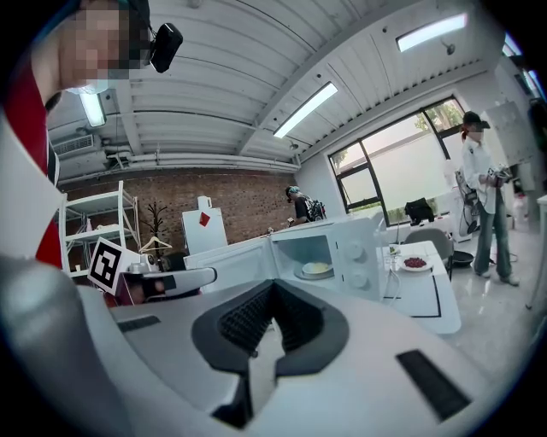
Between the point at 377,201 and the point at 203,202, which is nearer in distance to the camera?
the point at 203,202

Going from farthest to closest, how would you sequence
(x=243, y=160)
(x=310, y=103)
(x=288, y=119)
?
(x=243, y=160) > (x=288, y=119) > (x=310, y=103)

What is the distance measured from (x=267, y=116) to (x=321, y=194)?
2335 mm

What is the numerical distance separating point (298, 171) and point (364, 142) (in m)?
1.948

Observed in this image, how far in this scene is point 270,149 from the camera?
290.1 centimetres

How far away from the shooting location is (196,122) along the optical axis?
1.543m

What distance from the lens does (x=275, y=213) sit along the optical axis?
3083 millimetres

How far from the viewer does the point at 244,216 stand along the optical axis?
101.67 inches

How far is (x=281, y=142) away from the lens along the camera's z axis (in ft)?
8.959

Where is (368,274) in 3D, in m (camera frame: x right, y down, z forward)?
(0.214, 0.137, 0.239)

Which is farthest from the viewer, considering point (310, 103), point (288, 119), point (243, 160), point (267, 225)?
point (267, 225)

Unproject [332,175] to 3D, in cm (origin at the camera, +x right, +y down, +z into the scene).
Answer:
(147.0, -97.7, 304.5)

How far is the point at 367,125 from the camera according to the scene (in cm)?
207.8

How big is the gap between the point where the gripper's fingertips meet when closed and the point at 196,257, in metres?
0.351

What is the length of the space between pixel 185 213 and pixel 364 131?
3682 mm

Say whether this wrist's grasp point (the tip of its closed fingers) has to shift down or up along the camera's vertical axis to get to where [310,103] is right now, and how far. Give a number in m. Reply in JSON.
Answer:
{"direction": "up", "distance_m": 1.489}

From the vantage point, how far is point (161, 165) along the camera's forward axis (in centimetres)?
164.6

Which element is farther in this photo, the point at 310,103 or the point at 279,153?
the point at 279,153

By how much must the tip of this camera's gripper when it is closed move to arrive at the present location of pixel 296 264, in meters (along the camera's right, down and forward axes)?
(0.115, 0.193, 0.497)

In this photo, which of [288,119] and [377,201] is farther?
[377,201]

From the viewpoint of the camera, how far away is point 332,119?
219.2 centimetres

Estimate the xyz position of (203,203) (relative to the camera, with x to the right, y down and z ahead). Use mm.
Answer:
(-988, -146, 1692)

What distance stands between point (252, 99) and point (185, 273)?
2157 mm

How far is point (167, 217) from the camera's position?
175.8 cm

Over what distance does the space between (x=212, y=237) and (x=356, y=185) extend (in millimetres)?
3198

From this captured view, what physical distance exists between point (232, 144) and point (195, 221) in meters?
1.721

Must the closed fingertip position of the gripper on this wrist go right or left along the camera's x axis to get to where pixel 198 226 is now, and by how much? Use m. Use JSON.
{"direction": "left", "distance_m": 0.939}
